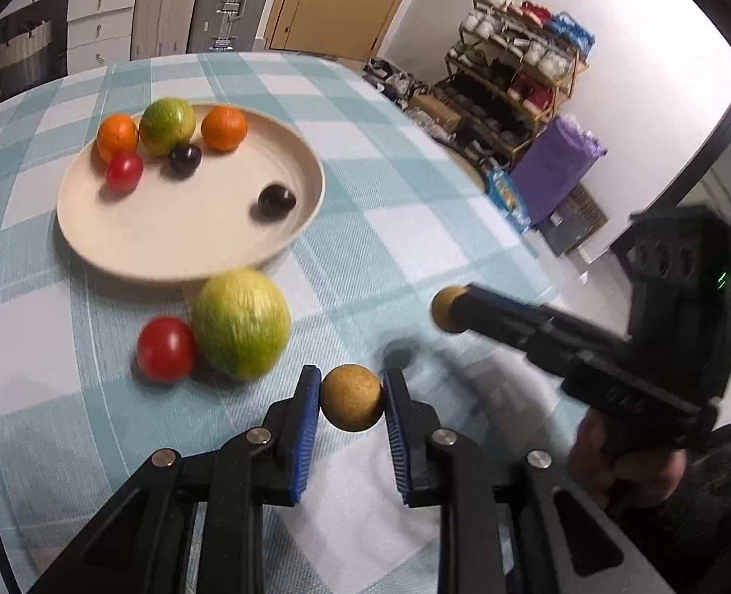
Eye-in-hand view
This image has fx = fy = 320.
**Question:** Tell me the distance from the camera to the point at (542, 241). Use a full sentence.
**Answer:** Along the camera's viewing axis, the point at (542, 241) is 1.57 m out.

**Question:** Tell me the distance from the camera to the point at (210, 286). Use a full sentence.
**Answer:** Along the camera's viewing axis, the point at (210, 286) is 0.14 m out.

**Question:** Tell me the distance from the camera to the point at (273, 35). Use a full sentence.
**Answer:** Along the camera's viewing axis, the point at (273, 35) is 1.71 m out.

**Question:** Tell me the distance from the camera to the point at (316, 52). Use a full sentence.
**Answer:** Along the camera's viewing axis, the point at (316, 52) is 2.04 m out.

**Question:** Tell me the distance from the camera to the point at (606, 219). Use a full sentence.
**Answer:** Along the camera's viewing axis, the point at (606, 219) is 1.36 m out.

